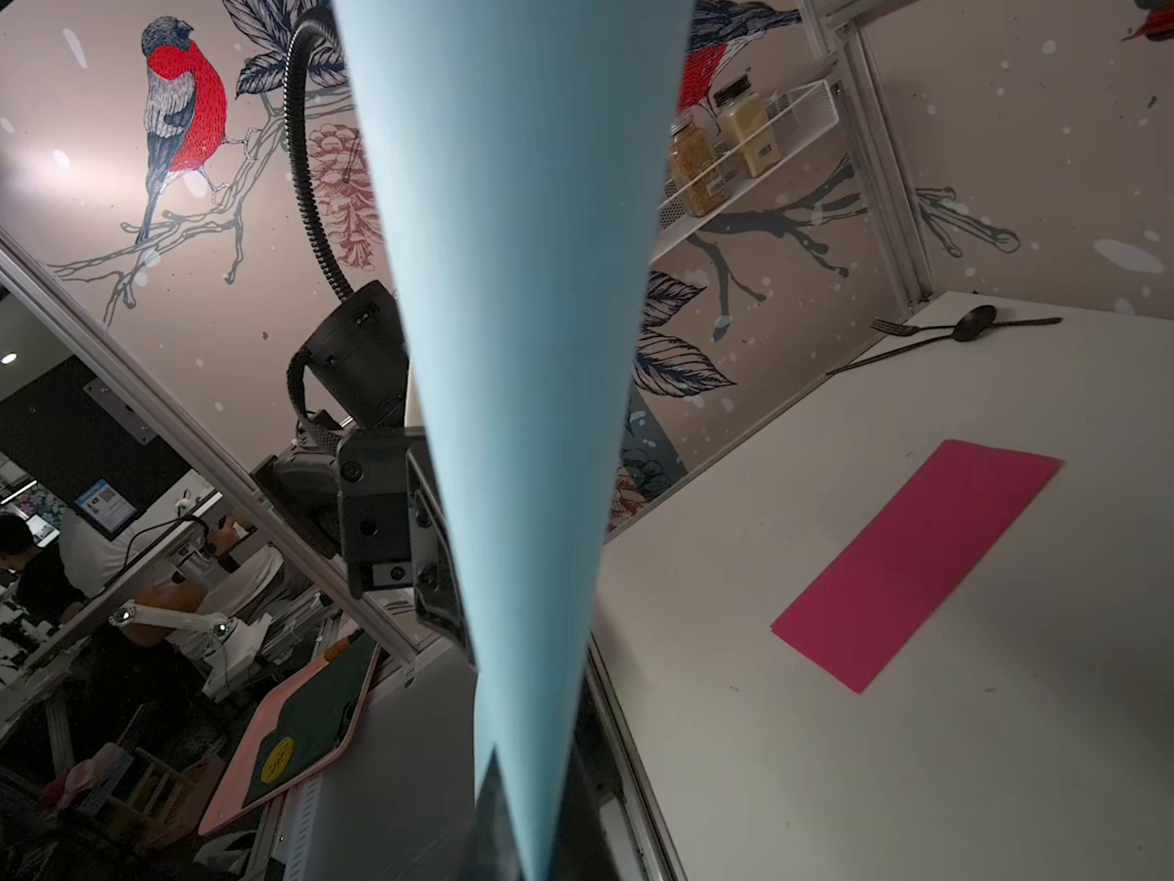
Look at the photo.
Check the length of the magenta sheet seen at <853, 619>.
Approximately 11.6 inches.
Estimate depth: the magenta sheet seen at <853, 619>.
Approximately 20.3 inches.
